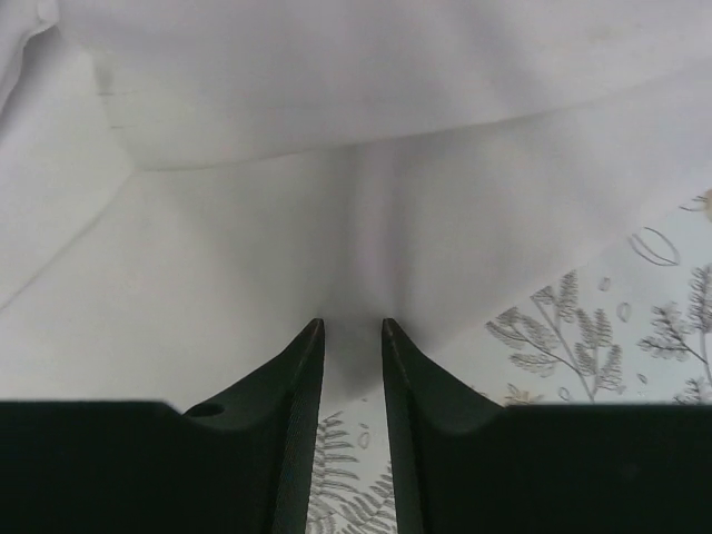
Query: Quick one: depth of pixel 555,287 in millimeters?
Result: Somewhere near 144 mm.
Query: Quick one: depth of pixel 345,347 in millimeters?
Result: Somewhere near 158 mm.
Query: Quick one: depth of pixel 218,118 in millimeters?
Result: Somewhere near 131 mm.
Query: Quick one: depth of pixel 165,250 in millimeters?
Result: Somewhere near 148 mm.
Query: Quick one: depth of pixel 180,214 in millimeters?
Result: Somewhere near 143 mm.
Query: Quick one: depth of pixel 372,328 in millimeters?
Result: Somewhere near 155 mm.
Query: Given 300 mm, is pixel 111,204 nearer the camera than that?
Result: Yes.
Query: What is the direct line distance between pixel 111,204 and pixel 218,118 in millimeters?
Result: Around 47 mm, point to point.
